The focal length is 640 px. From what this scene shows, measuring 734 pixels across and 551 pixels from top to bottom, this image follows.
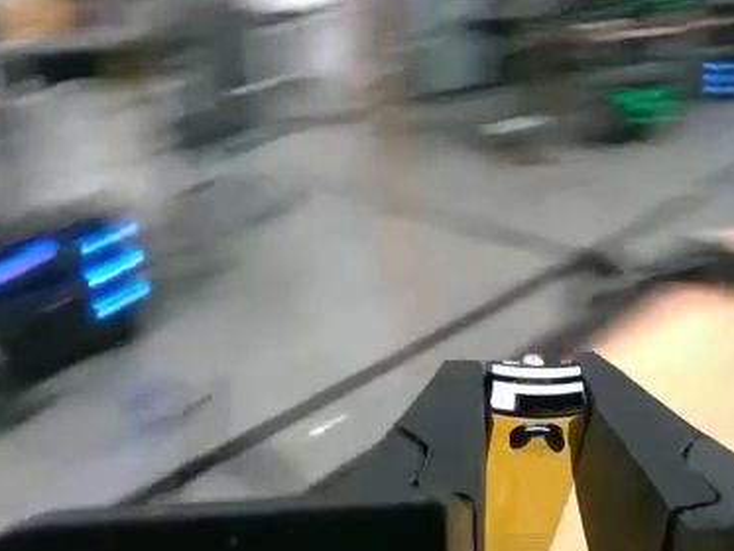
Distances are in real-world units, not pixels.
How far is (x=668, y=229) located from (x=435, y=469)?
10.622 ft

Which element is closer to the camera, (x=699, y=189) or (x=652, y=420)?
(x=652, y=420)

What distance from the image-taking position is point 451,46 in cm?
447.7

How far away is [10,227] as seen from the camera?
2.153 metres

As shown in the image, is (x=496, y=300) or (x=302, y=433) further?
(x=496, y=300)

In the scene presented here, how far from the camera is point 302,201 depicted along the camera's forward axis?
3.771m

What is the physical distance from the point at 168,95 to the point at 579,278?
2120 millimetres

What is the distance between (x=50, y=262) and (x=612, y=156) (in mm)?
3466

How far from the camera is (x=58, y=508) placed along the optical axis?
1.671m

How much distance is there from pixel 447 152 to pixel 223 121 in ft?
5.669

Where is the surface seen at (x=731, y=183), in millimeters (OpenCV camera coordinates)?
(2150, -542, 3469)

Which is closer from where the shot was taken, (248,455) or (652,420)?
(652,420)

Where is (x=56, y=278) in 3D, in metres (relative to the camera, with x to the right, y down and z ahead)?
(-0.987, 0.008, 2.244)

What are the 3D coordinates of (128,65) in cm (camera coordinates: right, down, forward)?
(-105.5, -94.9, 306.2)

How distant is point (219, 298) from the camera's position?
2.688 m

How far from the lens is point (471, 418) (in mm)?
79

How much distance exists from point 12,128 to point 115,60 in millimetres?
681

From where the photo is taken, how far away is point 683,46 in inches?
170.85

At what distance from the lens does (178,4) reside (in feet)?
10.403

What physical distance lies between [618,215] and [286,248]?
1692 millimetres

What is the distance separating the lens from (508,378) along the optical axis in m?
0.091

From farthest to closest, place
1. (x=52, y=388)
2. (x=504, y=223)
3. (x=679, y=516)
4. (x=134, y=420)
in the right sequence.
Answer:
1. (x=504, y=223)
2. (x=52, y=388)
3. (x=134, y=420)
4. (x=679, y=516)

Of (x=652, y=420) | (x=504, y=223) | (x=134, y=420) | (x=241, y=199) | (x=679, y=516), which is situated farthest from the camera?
(x=241, y=199)
